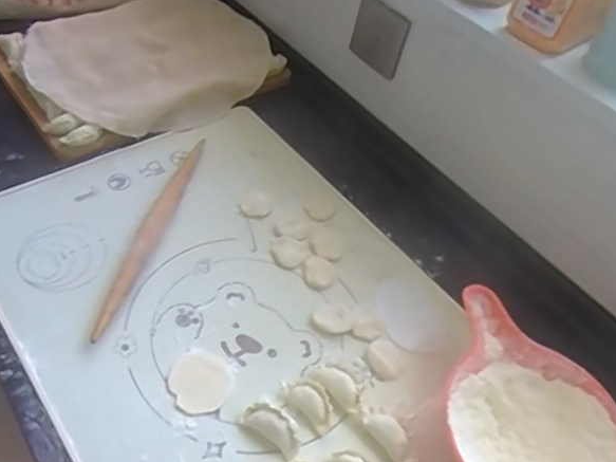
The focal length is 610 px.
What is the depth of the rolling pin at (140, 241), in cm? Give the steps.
Endpoints: (200, 140), (89, 341)
True size ≈ 27.7 cm
Size in the image = sqrt((200 - 89)^2 + (341 - 140)^2) = 230 px
Distance = focal length * true size / size in the image = 610 * 27.7 / 230 = 73.5 cm
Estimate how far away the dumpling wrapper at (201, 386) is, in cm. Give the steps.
Endpoints: (167, 381), (235, 381)
True size ≈ 6.9 cm
Size in the image = 235 - 167 = 68 px
Distance = focal length * true size / size in the image = 610 * 6.9 / 68 = 61.9 cm
